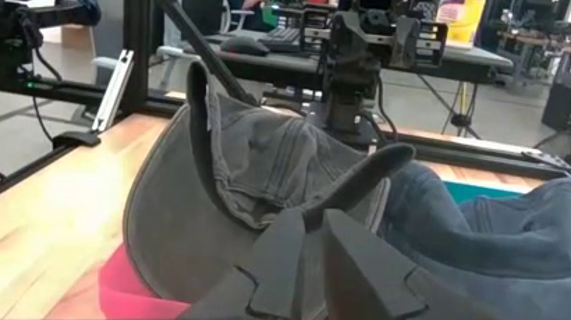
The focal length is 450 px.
The lateral offset of the hat at 243,163 from the gripper fingertips is 0.036 meters to the left.
To be level with the hat at 243,163, the gripper must still advance 0.250 meters.
